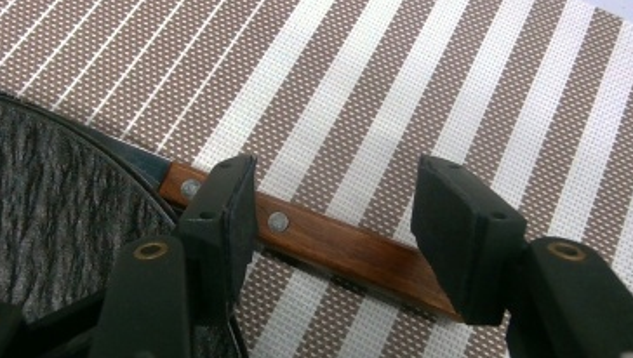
The spot at pixel [573, 251] or the spot at pixel [433, 343], which one's closer?
The spot at pixel [573, 251] is the nearer one.
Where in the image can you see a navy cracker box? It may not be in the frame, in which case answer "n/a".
n/a
How far off is the wooden knife handle @ [329, 240] from the spot at pixel [42, 21]? It may not be in the frame, in which case answer "n/a".
Approximately 0.123 m.
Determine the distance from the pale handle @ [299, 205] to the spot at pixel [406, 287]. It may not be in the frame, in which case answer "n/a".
n/a
